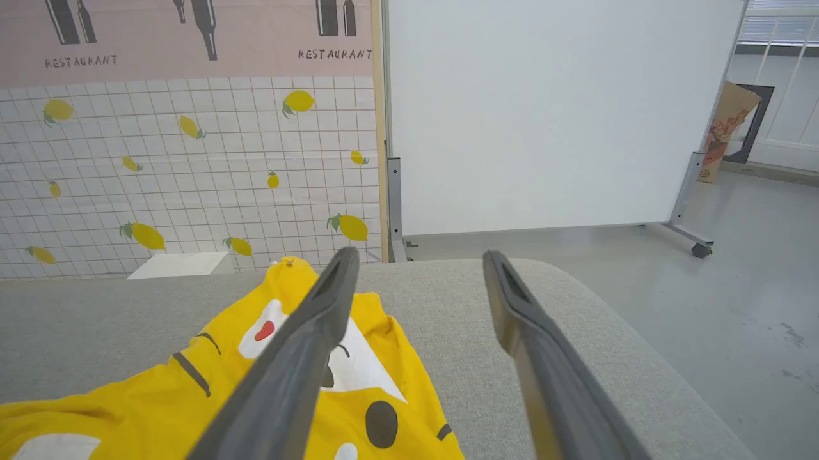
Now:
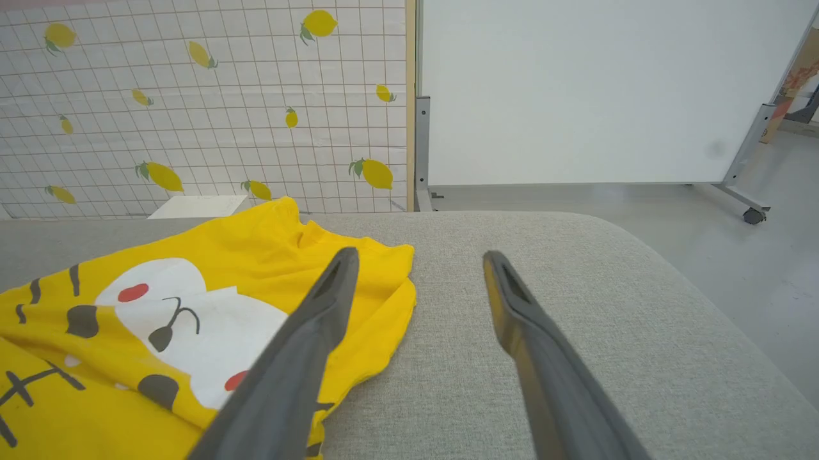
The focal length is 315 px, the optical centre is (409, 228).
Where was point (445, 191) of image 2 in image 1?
[419, 240]
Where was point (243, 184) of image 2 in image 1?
[225, 241]
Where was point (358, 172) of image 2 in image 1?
[335, 227]
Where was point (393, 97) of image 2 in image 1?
[365, 160]
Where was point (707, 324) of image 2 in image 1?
[622, 348]
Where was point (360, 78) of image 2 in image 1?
[336, 145]
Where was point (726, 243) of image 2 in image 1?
[676, 277]
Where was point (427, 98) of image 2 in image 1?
[398, 159]
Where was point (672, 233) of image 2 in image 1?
[627, 270]
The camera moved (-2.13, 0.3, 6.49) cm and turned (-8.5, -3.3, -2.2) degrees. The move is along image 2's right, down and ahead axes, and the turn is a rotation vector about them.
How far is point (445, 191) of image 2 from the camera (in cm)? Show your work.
In image 1: (419, 240)
Lens distortion: small
Corrected for the turn = (419, 240) rotated by (8.5, 3.3, 2.2) degrees = (438, 194)
Disparity in x = 438 - 445 = -7 px, too small to triangulate
Depth ~ 112.4 cm
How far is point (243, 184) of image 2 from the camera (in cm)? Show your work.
In image 1: (225, 241)
Lens distortion: small
Corrected for the turn = (225, 241) rotated by (8.5, 3.3, 2.2) degrees = (248, 188)
Disparity in x = 248 - 243 = 5 px, too small to triangulate
Depth ~ 86.8 cm
